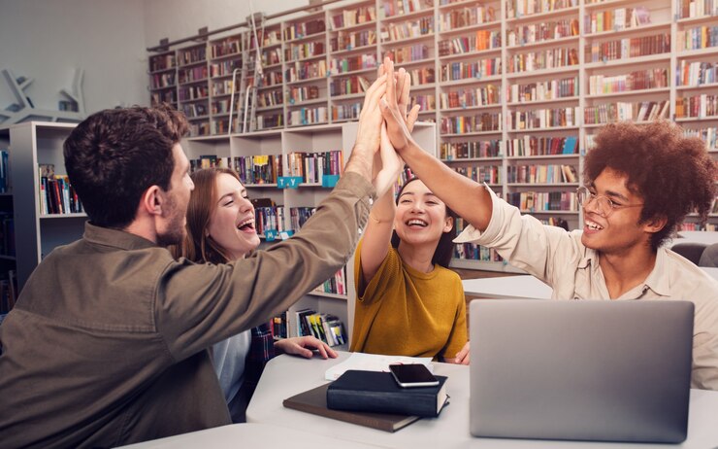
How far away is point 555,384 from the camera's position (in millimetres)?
999

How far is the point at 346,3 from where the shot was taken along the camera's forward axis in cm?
802

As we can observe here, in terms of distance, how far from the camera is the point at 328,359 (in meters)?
1.61

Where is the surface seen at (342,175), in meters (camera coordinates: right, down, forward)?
(-0.04, -0.11, 1.28)

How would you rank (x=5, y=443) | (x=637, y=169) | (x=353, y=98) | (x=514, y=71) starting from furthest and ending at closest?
1. (x=353, y=98)
2. (x=514, y=71)
3. (x=637, y=169)
4. (x=5, y=443)

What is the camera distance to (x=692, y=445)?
3.33ft

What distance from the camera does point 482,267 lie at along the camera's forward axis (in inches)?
280

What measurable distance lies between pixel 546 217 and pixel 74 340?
258 inches

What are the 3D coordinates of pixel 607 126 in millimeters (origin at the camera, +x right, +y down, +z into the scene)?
(745, -292, 1738)

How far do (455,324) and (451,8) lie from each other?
20.2ft

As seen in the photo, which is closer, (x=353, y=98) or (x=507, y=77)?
(x=507, y=77)

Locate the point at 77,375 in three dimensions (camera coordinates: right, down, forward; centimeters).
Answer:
(-49, 26, 101)

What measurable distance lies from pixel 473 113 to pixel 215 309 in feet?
22.4

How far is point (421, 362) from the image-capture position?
4.85ft

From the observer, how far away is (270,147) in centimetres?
495

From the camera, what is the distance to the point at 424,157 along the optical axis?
5.32 ft

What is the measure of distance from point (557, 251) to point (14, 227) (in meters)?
4.08

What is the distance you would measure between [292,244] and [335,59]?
746 centimetres

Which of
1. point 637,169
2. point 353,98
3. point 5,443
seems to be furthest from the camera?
point 353,98

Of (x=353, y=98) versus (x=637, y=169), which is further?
(x=353, y=98)

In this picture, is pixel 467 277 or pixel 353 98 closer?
pixel 467 277

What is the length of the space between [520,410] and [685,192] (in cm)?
91

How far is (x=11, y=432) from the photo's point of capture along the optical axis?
1.00 metres
